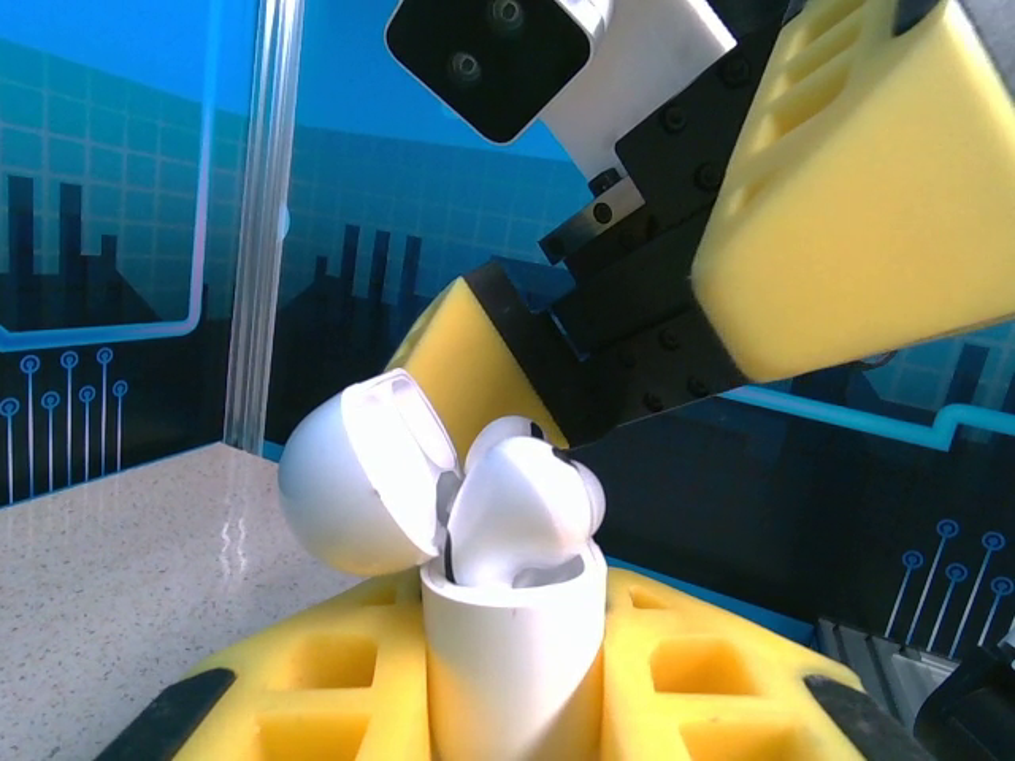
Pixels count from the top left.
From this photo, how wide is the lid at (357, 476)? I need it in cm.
Roughly 2.2 cm.
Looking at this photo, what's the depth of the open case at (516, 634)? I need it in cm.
Roughly 6.2 cm.
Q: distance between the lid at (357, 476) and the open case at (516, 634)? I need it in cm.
Roughly 2.4 cm.
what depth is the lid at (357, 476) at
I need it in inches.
Roughly 2.7 in.
